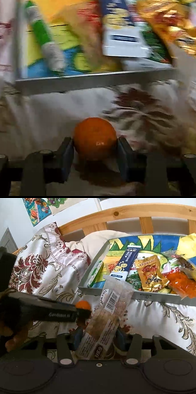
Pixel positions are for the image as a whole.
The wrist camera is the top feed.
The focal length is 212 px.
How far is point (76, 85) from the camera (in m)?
0.209
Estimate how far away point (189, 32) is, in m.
0.236
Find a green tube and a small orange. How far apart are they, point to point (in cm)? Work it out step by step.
Green tube: at (42, 36), depth ≈ 20.8 cm
Small orange: at (94, 142), depth ≈ 14.3 cm
Difference in the image plane ≈ 10.7 cm
Depth difference = 20.8 - 14.3 = 6.5 cm
Distance = √(difference in the image plane² + depth difference²) = √(10.7² + 6.5²) = 12.5 cm
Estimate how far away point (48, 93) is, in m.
0.212
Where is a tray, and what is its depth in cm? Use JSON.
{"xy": [93, 83], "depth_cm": 21.1}
